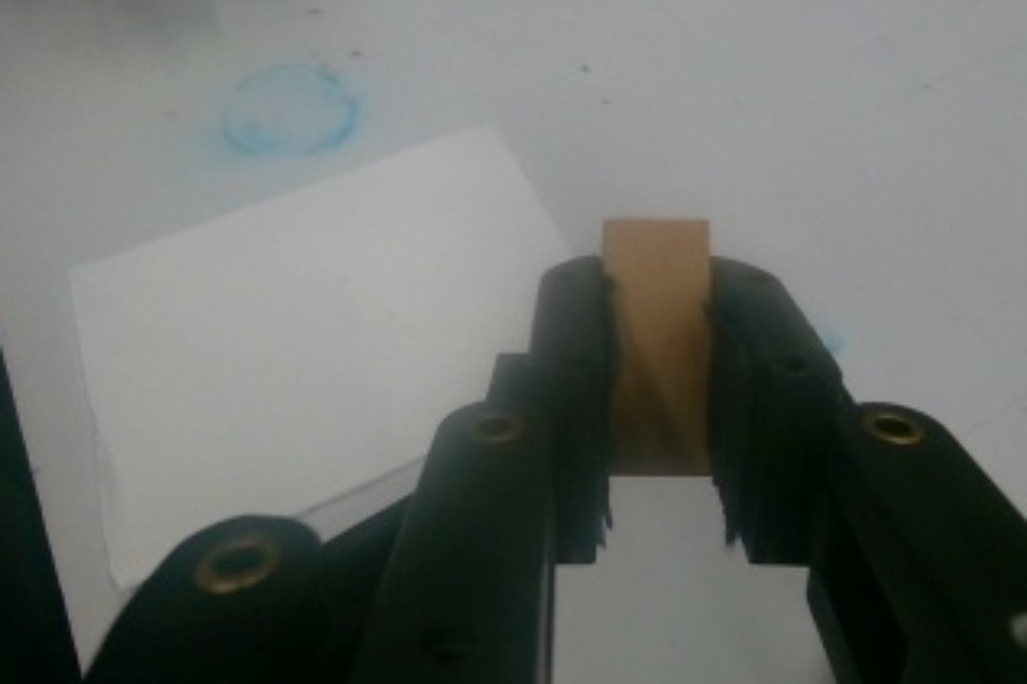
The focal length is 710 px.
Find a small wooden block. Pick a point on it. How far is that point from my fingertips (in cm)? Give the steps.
Where the fingertips would meet: pixel (653, 352), depth: about 11.2 cm
Small wooden block: pixel (656, 338), depth: about 10.2 cm
Forward = object depth - fingertip depth = 10.2 - 11.2 = -1.0 cm
Right of the fingertips: about 0.0 cm
Down from the fingertips: about -0.3 cm
Distance = sqrt(forward^2 + right^2 + down^2) = sqrt((-1.0)^2 + 0.0^2 + (-0.3)^2) = 1.0 cm
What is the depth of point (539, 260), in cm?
23.7
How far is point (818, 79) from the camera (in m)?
0.289
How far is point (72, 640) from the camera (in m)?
0.177
